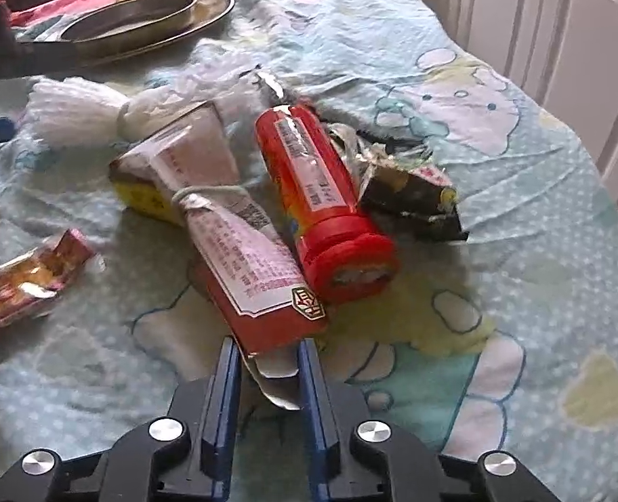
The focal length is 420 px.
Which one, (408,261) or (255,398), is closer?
(255,398)

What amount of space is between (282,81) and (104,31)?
0.251 metres

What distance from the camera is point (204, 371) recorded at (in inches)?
5.15

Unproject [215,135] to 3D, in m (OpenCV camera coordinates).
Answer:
(-0.039, -0.049, 0.170)

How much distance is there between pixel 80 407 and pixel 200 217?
8.0 centimetres

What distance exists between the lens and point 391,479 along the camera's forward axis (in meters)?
0.066

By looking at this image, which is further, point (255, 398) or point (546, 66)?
point (546, 66)

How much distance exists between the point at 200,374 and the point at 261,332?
1.20 inches

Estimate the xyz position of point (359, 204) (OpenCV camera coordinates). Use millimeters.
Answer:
(18, -16, 146)

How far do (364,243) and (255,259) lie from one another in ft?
0.114

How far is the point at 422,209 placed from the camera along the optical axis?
0.149 meters

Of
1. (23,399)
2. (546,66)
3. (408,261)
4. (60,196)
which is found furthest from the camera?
(546,66)

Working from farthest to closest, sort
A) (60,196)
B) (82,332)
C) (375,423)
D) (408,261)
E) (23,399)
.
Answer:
1. (60,196)
2. (408,261)
3. (82,332)
4. (23,399)
5. (375,423)

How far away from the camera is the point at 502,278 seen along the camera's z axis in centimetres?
15.7

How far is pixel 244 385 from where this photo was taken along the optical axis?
0.128 metres

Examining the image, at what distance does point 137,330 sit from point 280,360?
5.8cm

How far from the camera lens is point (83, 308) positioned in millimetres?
146

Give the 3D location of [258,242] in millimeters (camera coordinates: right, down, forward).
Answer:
(-17, -3, 136)

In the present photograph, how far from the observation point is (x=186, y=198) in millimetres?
147

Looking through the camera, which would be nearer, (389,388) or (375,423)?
(375,423)

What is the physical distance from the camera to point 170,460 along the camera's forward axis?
70mm

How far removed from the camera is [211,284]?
131mm

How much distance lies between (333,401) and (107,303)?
0.102m
